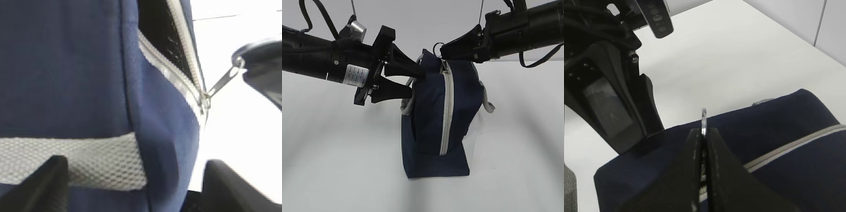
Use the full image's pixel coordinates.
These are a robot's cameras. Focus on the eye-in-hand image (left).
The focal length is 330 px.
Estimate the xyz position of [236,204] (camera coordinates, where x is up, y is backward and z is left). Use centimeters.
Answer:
(-2.6, -9.1, -2.5)

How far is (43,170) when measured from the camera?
0.101m

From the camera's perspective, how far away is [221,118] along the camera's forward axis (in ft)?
2.420

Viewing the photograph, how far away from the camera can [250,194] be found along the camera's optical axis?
93mm

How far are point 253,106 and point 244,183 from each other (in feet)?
2.084

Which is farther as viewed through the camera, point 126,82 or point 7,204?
point 126,82

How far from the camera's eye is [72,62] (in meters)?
0.119

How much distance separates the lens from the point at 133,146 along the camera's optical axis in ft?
0.392

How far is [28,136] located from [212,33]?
24.90 inches

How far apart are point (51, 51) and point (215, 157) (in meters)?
0.696

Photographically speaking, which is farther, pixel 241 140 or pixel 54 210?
pixel 241 140

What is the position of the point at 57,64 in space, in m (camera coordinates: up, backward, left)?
(0.015, -0.121, 0.030)

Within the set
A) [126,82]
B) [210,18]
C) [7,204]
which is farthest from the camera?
[210,18]

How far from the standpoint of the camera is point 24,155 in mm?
124

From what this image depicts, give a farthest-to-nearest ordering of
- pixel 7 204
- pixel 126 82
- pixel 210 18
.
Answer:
1. pixel 210 18
2. pixel 126 82
3. pixel 7 204

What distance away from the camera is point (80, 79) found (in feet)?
0.393

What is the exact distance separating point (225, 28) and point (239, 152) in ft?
0.877

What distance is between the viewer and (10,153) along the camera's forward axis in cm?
12.4

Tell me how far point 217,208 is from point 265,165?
667 millimetres

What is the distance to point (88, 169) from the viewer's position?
0.120 m

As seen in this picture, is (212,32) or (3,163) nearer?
(3,163)

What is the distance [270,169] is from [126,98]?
67.4 cm

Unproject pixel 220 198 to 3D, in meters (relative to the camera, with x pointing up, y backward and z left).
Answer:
(-0.028, -0.103, -0.024)
